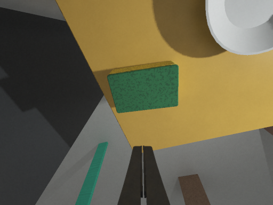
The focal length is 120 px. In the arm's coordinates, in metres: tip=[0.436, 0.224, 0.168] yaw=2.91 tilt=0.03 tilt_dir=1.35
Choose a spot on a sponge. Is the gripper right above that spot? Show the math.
Sponge: at (145, 86)
Where the gripper would land: (141, 96)
Gap right in the picture ≈ 0.007 m
Gap up in the picture ≈ 0.016 m
Picture right, in the arm's axes = (cos(yaw), sin(yaw)) = (cos(2.91), sin(2.91)) = (-0.973, 0.230)
Picture up, in the arm's axes = (-sin(yaw), cos(yaw)) = (-0.230, -0.973)
Move = gap right × picture right + gap up × picture up = 0.007 × (-0.973, 0.230) + 0.016 × (-0.230, -0.973) = (-0.010, -0.014) m
Target = tip + move = (0.436, 0.224) + (-0.010, -0.014) = (0.426, 0.210) m
Length of the move = √((-0.010)² + (-0.014)²) = 0.017 m
Lined up (within 0.02 m)? 0.017 < 0.02, so yes
